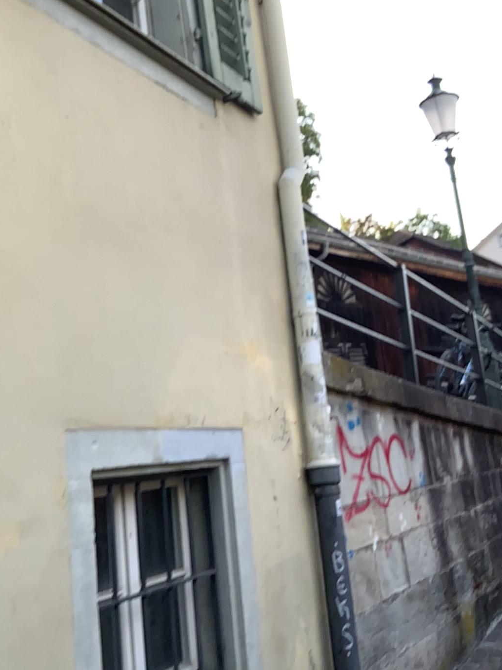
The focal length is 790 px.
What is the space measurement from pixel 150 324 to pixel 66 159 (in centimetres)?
62

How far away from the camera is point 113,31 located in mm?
2744

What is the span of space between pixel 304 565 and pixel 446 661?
7.05 feet

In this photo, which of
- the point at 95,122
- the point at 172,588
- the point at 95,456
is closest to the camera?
the point at 95,456

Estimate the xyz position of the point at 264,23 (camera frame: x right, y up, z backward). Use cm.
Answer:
(7, 157, -390)

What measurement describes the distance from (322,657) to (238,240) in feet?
5.80

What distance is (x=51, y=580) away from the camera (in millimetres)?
2091

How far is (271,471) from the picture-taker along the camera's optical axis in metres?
3.24

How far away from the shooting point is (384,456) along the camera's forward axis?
4510 millimetres

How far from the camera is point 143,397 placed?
259 centimetres

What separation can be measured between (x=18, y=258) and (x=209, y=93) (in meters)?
1.52

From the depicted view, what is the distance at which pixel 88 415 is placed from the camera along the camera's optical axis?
233 centimetres

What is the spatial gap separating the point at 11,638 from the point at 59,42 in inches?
70.1

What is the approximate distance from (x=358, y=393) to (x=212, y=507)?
1.58 metres

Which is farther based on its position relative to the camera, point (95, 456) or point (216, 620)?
point (216, 620)

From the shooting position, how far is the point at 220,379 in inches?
120

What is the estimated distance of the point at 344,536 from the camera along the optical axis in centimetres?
363

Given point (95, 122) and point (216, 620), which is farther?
point (216, 620)

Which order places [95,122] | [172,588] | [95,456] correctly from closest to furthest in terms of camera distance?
[95,456]
[95,122]
[172,588]

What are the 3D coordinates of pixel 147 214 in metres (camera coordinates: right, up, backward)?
(-0.37, 0.43, -2.78)

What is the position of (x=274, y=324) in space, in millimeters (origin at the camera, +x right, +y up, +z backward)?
(106, 48, -3507)

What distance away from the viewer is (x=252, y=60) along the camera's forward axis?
3710 millimetres
